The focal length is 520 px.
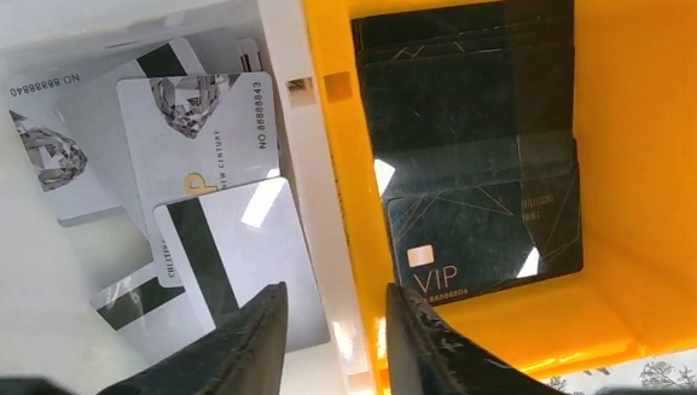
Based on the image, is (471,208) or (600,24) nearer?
(600,24)

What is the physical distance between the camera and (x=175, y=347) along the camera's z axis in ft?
0.762

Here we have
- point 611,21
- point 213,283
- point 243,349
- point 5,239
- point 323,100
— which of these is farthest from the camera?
point 213,283

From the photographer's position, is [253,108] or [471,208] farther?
[471,208]

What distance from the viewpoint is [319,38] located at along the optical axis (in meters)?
0.132

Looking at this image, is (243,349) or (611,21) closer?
(243,349)

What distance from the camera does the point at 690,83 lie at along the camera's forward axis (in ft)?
0.518

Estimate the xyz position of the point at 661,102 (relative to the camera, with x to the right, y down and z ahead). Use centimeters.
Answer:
(10.2, -3.1, 17.1)

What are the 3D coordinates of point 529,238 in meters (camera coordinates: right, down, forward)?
(0.081, 0.019, 0.231)

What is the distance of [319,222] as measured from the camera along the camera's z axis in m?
0.141

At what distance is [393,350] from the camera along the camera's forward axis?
13.3cm

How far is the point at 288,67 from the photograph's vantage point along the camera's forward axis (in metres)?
0.131

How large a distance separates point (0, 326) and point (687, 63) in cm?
22.0

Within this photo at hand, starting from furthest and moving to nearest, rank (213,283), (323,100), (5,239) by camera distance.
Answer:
(213,283), (5,239), (323,100)

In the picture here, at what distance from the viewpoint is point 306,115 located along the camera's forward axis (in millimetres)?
134

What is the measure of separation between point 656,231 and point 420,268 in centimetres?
9.2

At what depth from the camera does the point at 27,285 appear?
171 millimetres

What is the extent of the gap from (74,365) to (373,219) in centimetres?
13.1

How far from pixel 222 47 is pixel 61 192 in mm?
88

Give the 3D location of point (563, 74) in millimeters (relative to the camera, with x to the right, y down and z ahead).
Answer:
(88, -50, 216)

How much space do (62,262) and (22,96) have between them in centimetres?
6.5

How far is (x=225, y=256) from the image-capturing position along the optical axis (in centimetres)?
21.1

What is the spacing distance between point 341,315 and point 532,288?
125 millimetres
